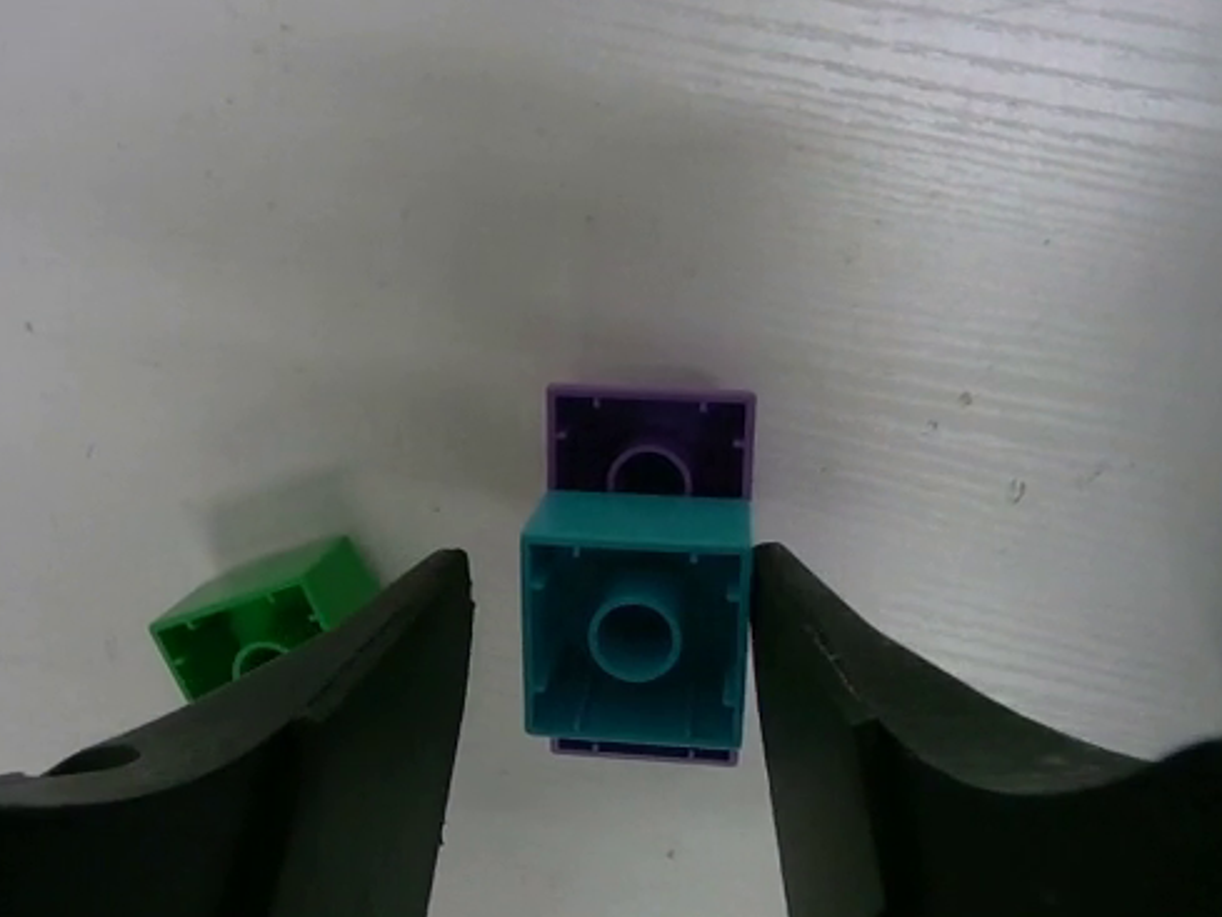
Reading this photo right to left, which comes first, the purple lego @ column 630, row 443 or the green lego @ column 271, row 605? the purple lego
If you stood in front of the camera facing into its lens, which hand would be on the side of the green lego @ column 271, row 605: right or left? right
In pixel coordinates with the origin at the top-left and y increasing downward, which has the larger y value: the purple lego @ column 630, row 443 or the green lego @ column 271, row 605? the green lego
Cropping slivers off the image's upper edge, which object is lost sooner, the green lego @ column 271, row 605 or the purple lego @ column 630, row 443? the purple lego
